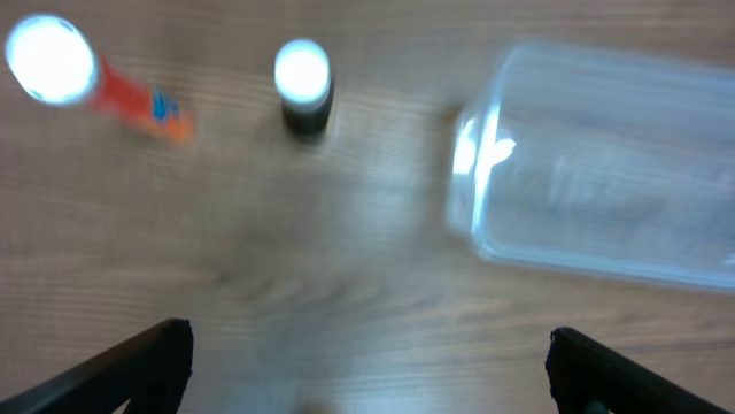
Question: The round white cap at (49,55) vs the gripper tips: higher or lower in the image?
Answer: higher

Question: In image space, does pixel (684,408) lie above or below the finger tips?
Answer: below

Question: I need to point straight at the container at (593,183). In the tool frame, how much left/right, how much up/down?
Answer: 19.7 centimeters to the right; 5.2 centimeters down

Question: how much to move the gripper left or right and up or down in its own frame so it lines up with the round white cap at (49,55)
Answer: 14.0 centimeters to the left; 6.1 centimeters up

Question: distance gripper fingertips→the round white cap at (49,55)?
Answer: 18.5 centimeters

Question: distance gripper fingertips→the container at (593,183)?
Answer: 30.9 centimeters

